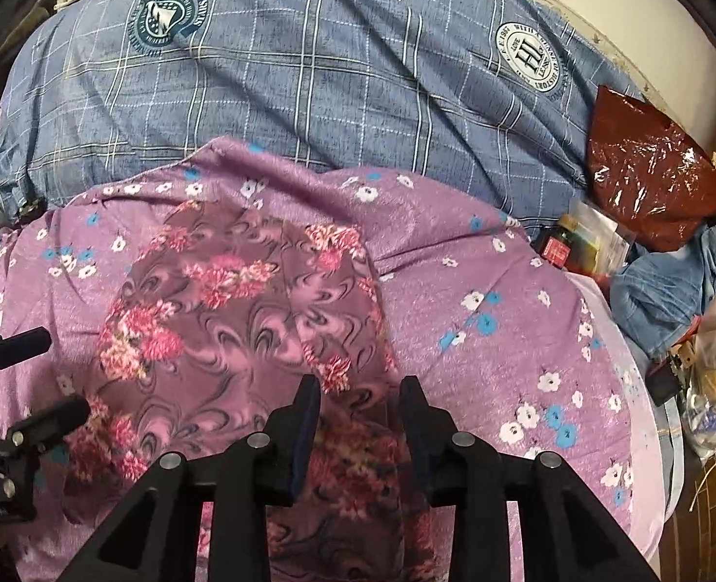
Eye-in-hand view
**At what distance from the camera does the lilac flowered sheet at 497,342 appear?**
Approximately 24.5 centimetres

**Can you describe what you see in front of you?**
A dark pink cloth with flowers and swirls lies on a purple floral sheet, with blue plaid fabric behind it, a shiny brown bag and other items to the right, and black gripper parts in the foreground.

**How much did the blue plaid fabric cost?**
I can't tell its price from the photo.

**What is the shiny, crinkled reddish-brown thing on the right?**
It looks like a plastic bag.

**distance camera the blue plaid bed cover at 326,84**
Approximately 31.3 centimetres

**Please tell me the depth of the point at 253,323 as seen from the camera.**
Approximately 17.9 centimetres

